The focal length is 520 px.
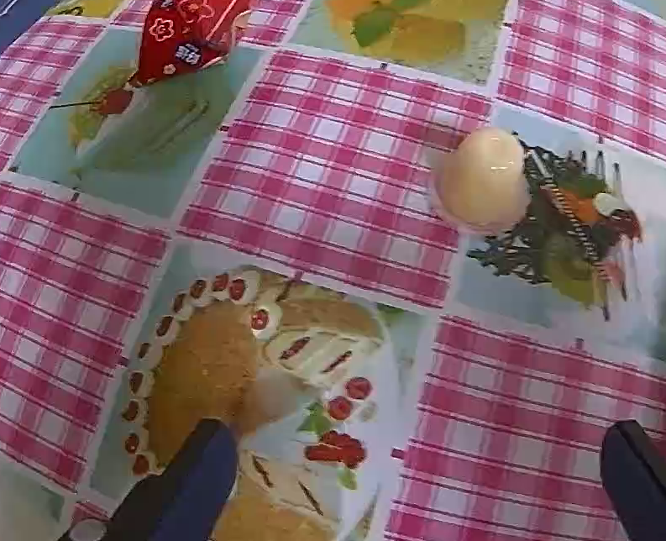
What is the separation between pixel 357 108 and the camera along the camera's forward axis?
0.813ft

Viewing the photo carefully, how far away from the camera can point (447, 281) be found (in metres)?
0.211

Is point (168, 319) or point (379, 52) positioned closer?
point (168, 319)

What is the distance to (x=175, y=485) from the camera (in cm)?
8.7

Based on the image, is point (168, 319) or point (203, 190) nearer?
point (168, 319)

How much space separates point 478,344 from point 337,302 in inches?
2.35

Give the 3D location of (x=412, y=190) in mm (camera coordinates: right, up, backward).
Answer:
(35, 36, -229)

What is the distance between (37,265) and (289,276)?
12.4 cm

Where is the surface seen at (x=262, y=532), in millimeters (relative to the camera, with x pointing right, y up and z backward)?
(-29, -96, -174)

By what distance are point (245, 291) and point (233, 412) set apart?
50 mm

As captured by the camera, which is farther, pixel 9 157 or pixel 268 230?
pixel 9 157

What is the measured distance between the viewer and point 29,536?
0.561ft

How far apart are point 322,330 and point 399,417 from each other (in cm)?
4.6

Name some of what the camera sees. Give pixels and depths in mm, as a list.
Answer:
- triangular packet (194, 16): 214 mm
- tablecloth (333, 180): 232 mm
- pale jelly cup (485, 180): 198 mm

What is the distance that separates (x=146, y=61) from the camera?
24.7 centimetres

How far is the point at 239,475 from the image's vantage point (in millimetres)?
183

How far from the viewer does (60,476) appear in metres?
0.182

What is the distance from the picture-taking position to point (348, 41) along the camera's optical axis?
0.266m
